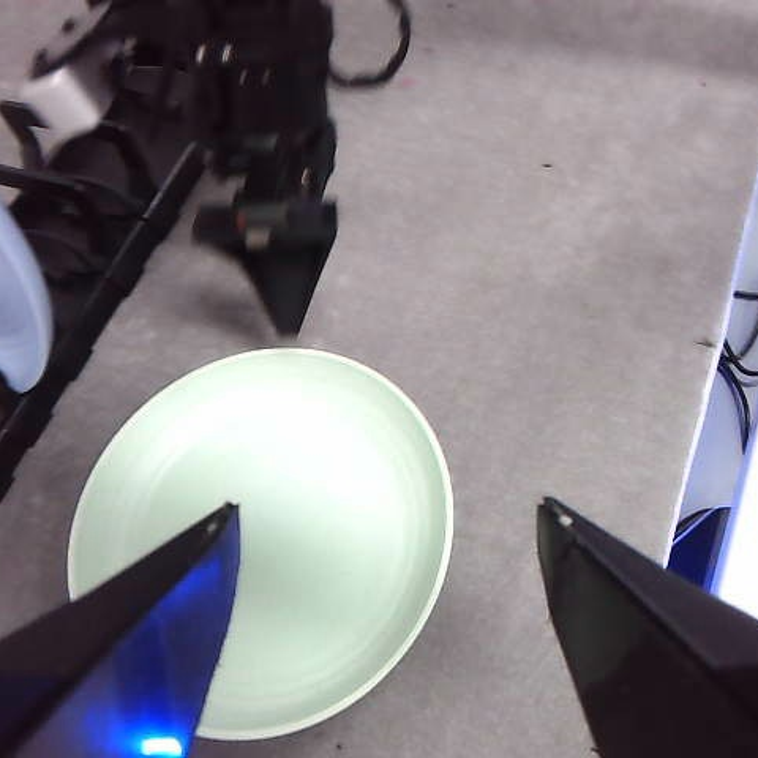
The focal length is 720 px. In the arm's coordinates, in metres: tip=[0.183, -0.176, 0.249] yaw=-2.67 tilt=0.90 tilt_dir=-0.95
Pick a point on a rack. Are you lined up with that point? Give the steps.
Rack: pixel (79, 269)
Where the gripper would land if lowered straight down: (489, 694)
Error right in the image ≈ -0.247 m
Error up in the image ≈ 0.260 m
Image right, in the arm's axes = (cos(yaw), sin(yaw)) = (cos(-2.67), sin(-2.67)) = (-0.891, -0.454)
Image up, in the arm's axes = (-sin(yaw), cos(yaw)) = (0.454, -0.891)
Move = error right × image right + error up × image up = -0.247 × (-0.891, -0.454) + 0.260 × (0.454, -0.891) = (0.338, -0.120) m
Target = tip + move = (0.183, -0.176) + (0.338, -0.120) = (0.521, -0.296) m
Length of the move = √(0.338² + (-0.120)²) = 0.359 m
Lined up (within 0.02 m)? 0.359 ≥ 0.02, so no
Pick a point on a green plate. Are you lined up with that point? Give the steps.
Green plate: pixel (267, 537)
Where the gripper would land if lowered straight down: (489, 694)
Error right in the image ≈ -0.114 m
Error up in the image ≈ 0.081 m
Image right, in the arm's axes = (cos(yaw), sin(yaw)) = (cos(-2.67), sin(-2.67)) = (-0.891, -0.454)
Image up, in the arm's axes = (-sin(yaw), cos(yaw)) = (0.454, -0.891)
Move = error right × image right + error up × image up = -0.114 × (-0.891, -0.454) + 0.081 × (0.454, -0.891) = (0.138, -0.020) m
Target = tip + move = (0.183, -0.176) + (0.138, -0.020) = (0.321, -0.196) m
Length of the move = √(0.138² + (-0.020)²) = 0.139 m
Lined up (within 0.02 m)? 0.139 ≥ 0.02, so no
